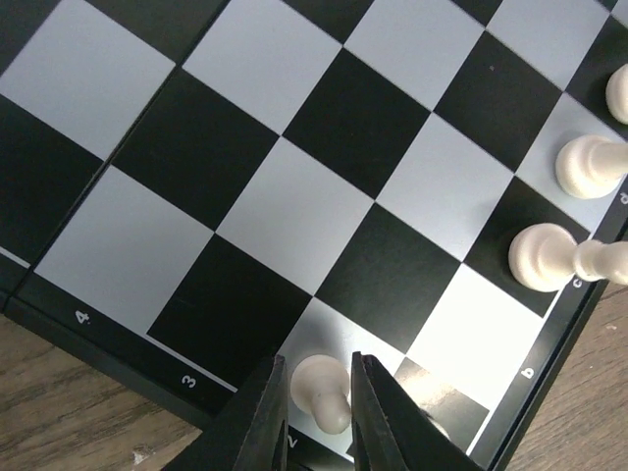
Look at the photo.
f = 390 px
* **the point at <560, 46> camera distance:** 0.119 m
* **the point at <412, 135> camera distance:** 0.110 m
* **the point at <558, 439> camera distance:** 0.134 m
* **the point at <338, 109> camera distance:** 0.107 m
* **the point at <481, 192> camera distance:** 0.113 m
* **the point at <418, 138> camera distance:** 0.111 m
